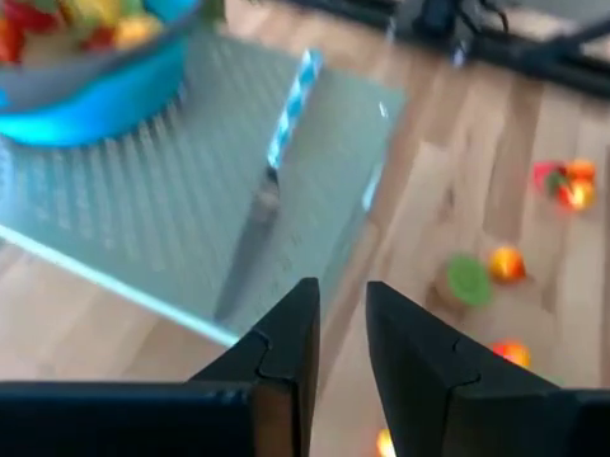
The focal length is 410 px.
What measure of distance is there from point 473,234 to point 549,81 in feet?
1.040

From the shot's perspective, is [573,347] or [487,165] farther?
[487,165]

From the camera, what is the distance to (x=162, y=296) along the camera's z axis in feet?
0.707

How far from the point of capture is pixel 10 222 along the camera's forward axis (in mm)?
233

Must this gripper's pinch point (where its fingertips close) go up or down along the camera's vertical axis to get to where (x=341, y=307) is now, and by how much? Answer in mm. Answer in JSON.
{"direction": "down", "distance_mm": 54}

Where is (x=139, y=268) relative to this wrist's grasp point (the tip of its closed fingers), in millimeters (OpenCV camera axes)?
(-100, 2, 114)

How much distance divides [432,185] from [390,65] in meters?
0.219

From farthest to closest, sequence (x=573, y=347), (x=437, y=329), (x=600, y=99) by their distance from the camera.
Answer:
(x=600, y=99), (x=573, y=347), (x=437, y=329)

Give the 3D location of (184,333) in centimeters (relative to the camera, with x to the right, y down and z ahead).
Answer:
(-10.5, 9.2, 35.9)

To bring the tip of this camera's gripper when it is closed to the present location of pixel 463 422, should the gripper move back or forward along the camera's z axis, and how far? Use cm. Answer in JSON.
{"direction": "back", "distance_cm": 5.6}

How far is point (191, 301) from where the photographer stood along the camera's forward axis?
215mm

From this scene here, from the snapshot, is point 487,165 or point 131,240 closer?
point 131,240

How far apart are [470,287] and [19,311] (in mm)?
401

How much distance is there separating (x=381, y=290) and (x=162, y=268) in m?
0.160

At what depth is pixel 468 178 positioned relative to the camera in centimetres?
48.1

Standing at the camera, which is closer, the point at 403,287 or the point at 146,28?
the point at 146,28

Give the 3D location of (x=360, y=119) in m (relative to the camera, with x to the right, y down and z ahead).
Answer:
(0.040, -0.079, 0.300)

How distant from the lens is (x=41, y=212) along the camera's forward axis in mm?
239

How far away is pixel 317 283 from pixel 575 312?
15.57 inches

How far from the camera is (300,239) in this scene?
242 mm

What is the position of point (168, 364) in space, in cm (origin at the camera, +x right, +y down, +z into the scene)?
(-11.5, 11.5, 34.3)

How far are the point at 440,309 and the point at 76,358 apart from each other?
32.4 centimetres

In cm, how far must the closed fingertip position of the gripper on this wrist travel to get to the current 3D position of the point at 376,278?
30.0

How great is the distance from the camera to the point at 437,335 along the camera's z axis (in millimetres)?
73

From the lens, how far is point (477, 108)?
54.8cm

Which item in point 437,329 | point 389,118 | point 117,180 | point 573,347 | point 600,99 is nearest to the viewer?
point 437,329

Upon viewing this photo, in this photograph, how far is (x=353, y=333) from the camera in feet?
1.213
